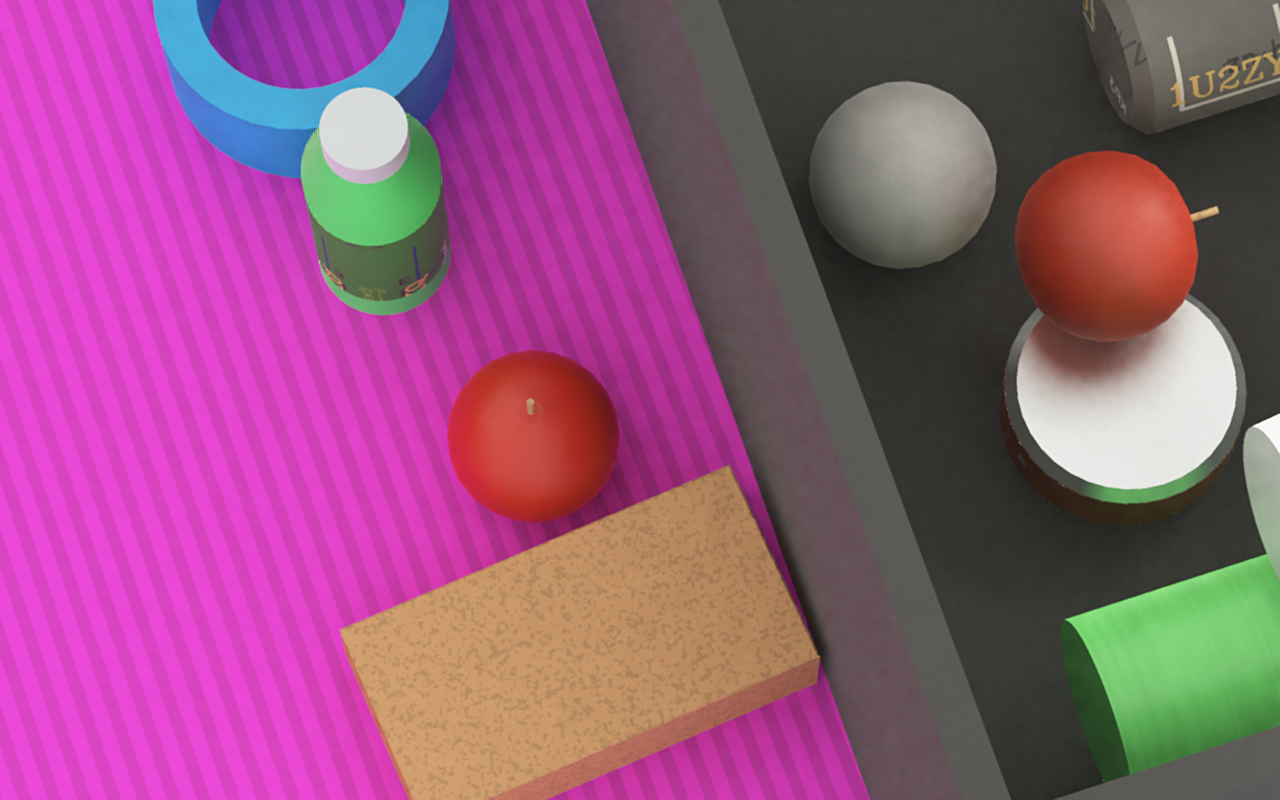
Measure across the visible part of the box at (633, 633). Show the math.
Actual size ≈ 14.9 cm
Edge pixels: (382, 739), (779, 572)
Size in pixels = √((779 - 382)² + (739 - 572)²) = 431 px
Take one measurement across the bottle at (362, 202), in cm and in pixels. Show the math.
Actual size ≈ 4.7 cm
Edge pixels: (309, 213), (443, 188)
Size in pixels = √((443 - 309)² + (213 - 188)²) = 136 px
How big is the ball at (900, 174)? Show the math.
Actual size ≈ 6.6 cm
Edge pixels: (813, 201), (991, 148)
Size in pixels = √((991 - 813)² + (201 - 148)²) = 186 px
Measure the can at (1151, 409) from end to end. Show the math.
Actual size ≈ 8.6 cm
Edge pixels: (1000, 424), (1245, 401)
Size in pixels = √((1245 - 1000)² + (424 - 401)²) = 246 px
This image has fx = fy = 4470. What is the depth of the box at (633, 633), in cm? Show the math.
Depth = focal length · actual size / size in pixels = 4470 · 14.9 / 431 = 154.5 cm
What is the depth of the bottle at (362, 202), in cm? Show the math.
Depth = focal length · actual size / size in pixels = 4470 · 4.7 / 136 = 154.5 cm
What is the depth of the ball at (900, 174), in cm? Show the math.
Depth = focal length · actual size / size in pixels = 4470 · 6.6 / 186 = 158.6 cm
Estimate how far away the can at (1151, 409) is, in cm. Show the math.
Depth = focal length · actual size / size in pixels = 4470 · 8.6 / 246 = 156.3 cm
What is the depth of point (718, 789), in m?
1.562
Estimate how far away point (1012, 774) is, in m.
1.560
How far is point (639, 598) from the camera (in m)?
1.546
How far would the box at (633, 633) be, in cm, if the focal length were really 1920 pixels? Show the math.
Depth = focal length · actual size / size in pixels = 1920 · 14.9 / 431 = 66.4 cm
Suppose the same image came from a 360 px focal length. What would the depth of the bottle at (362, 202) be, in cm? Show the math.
Depth = focal length · actual size / size in pixels = 360 · 4.7 / 136 = 12.4 cm
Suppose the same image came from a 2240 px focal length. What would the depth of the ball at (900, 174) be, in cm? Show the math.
Depth = focal length · actual size / size in pixels = 2240 · 6.6 / 186 = 79.5 cm
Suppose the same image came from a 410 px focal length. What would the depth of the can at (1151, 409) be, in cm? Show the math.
Depth = focal length · actual size / size in pixels = 410 · 8.6 / 246 = 14.3 cm
